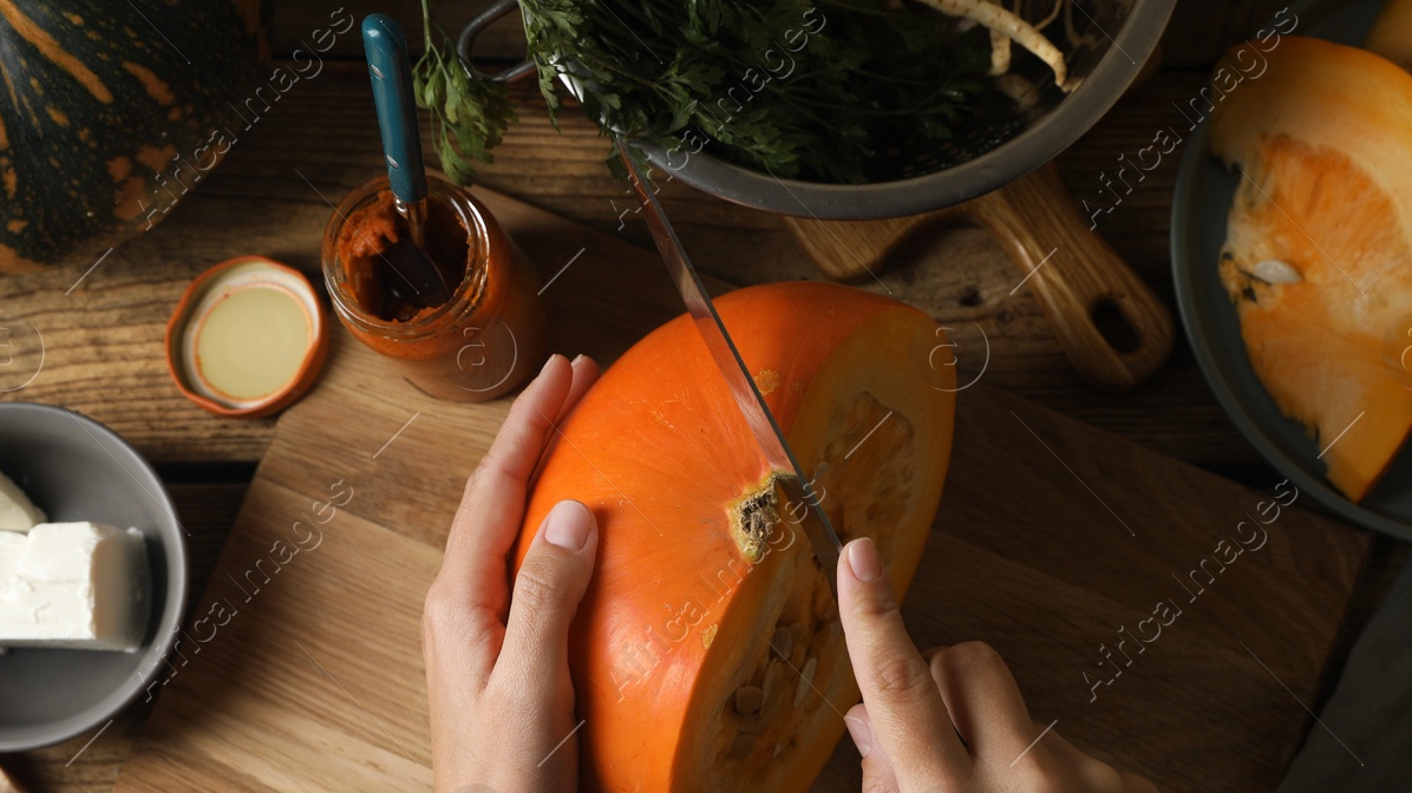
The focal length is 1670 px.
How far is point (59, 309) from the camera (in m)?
0.668
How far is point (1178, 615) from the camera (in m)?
0.619
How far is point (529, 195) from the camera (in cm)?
65.4
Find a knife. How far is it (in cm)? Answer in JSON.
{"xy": [737, 373], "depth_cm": 50.2}
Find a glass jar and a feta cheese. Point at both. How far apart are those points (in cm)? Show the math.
Glass jar: pixel (464, 321), depth ≈ 58.0 cm
Feta cheese: pixel (30, 588), depth ≈ 60.2 cm
Offset across the image ≈ 18.5 cm
Depth offset = 60.2 − 58.0 = 2.2 cm
Distance = √(offset across the image² + depth offset²) = √(18.5² + 2.2²) = 18.6 cm
